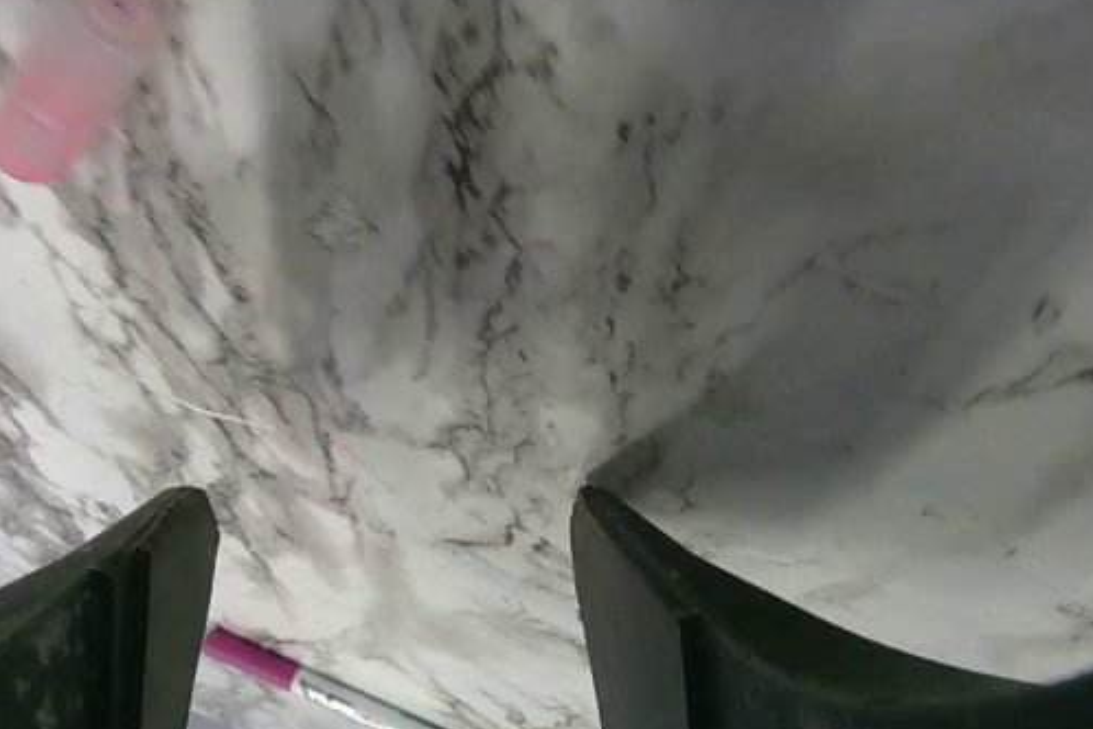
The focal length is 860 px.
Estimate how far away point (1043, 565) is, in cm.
11.5
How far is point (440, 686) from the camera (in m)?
0.293
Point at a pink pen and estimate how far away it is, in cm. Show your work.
Position in the image: (88, 53)
Opposite edges: (29, 48), (121, 100)
Apparent span = sqrt((121 - 29)^2 + (100 - 48)^2) = 106 px
Physical span: about 1.4 cm
Depth = focal length * physical span / apparent span = 860 * 1.4 / 106 = 11.4 cm
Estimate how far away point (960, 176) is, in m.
0.077
